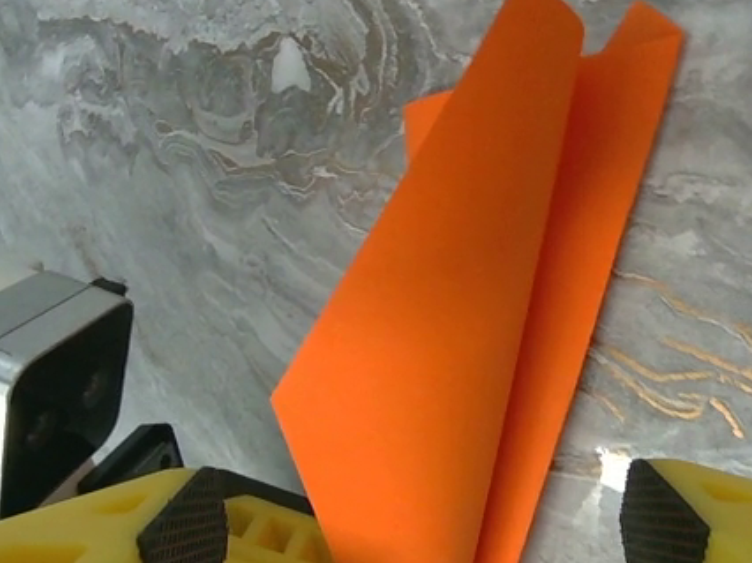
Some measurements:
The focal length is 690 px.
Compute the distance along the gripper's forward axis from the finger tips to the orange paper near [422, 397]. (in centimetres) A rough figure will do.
4 centimetres
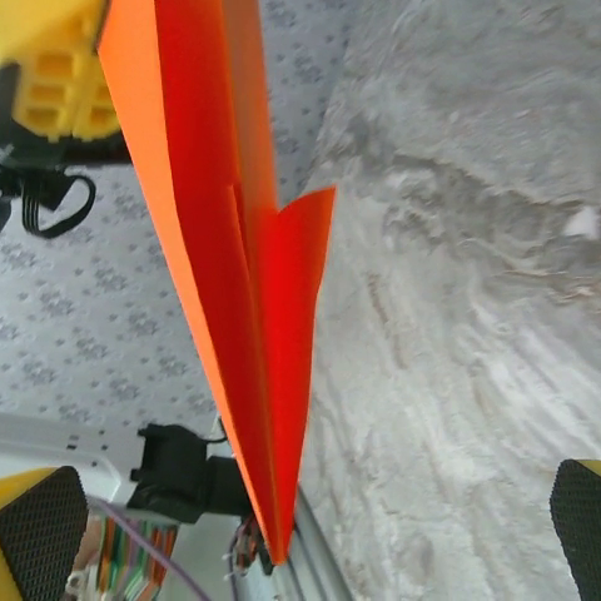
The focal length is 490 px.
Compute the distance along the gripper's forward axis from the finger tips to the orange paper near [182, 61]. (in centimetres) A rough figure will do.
5 centimetres
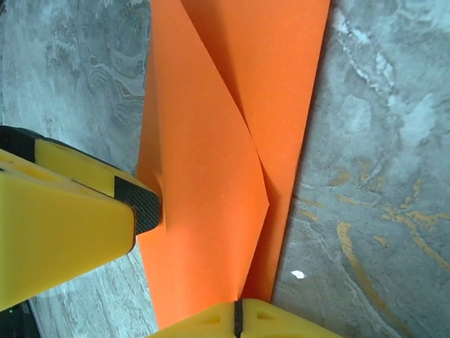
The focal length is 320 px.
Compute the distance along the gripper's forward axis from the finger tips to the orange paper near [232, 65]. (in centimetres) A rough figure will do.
3 centimetres
